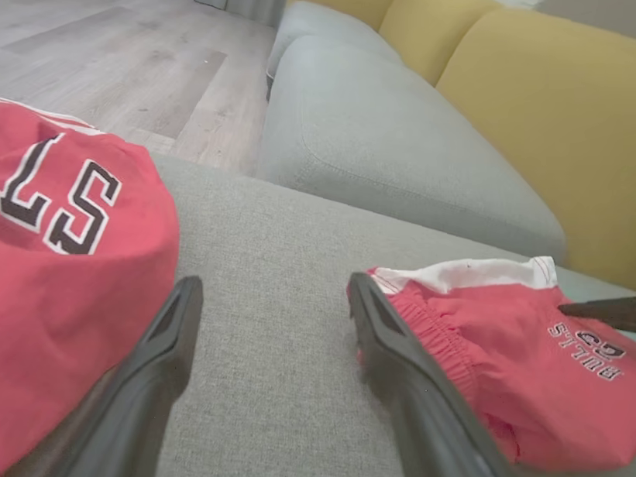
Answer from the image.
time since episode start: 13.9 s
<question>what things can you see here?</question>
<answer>red clothing, a couch, flooring, gripper fingers</answer>
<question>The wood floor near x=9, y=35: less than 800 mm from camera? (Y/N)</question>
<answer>N</answer>
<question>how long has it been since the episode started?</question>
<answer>13.9 seconds</answer>
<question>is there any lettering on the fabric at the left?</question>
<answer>yes, there are big letters on it.</answer>
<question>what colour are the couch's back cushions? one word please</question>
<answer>yellow</answer>
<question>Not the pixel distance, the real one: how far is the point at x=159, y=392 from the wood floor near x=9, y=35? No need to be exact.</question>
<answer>1945 mm</answer>
